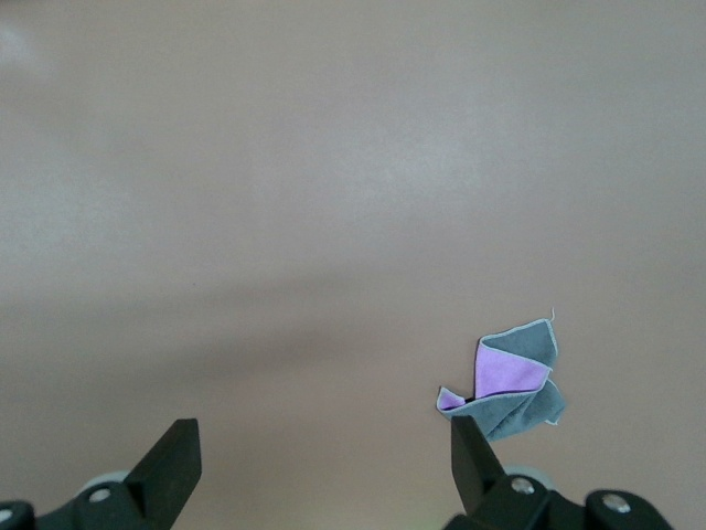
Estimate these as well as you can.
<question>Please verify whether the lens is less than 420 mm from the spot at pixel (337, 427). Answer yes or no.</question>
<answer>no</answer>
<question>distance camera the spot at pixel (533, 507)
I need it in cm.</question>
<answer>roughly 9.6 cm</answer>
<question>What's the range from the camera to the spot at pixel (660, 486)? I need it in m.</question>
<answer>roughly 0.695 m</answer>
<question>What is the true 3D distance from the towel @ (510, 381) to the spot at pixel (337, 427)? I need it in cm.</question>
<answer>roughly 28.1 cm</answer>
